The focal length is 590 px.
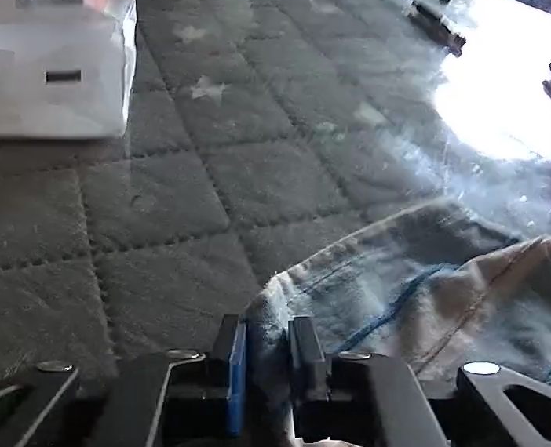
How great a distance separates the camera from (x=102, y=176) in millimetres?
237

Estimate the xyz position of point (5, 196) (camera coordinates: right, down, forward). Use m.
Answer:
(-0.109, -0.010, 0.218)

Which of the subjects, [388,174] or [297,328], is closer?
[297,328]

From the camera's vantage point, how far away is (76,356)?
0.562 ft

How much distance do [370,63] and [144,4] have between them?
162mm

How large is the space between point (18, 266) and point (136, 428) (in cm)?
13.5

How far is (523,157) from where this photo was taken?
0.310m

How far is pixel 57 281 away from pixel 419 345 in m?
0.125

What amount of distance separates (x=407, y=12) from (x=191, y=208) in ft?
1.044

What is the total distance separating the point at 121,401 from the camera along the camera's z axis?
3.46 inches

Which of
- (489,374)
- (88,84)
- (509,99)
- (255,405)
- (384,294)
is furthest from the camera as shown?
(509,99)

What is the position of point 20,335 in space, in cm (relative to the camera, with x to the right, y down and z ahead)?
(-8.1, 3.7, 17.2)

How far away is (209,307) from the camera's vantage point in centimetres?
19.6

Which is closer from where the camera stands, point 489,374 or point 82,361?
point 489,374

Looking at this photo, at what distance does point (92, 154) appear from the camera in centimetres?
24.7

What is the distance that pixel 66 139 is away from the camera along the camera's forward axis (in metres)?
0.252

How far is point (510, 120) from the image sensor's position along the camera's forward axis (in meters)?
0.343

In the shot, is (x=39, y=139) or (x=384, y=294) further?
(x=39, y=139)

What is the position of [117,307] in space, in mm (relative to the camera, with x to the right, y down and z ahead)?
(-53, 29, 188)

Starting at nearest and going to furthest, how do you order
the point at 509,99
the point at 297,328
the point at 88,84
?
the point at 297,328, the point at 88,84, the point at 509,99

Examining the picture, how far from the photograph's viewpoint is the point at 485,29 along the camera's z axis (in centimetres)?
46.5

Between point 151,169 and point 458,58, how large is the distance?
0.264 metres

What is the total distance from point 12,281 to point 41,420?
122mm
